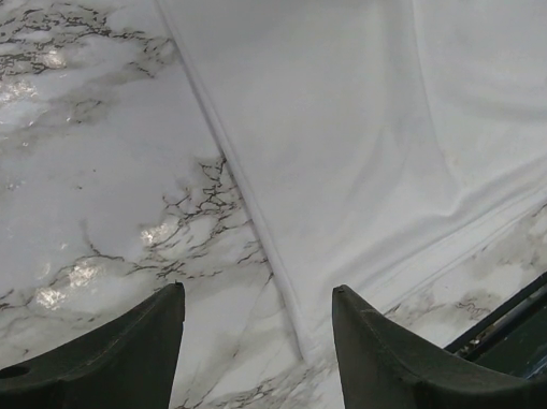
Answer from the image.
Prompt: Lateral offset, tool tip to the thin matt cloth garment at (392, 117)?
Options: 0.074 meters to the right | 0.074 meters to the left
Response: 0.074 meters to the right

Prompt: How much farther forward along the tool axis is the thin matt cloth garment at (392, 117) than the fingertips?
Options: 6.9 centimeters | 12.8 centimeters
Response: 12.8 centimeters

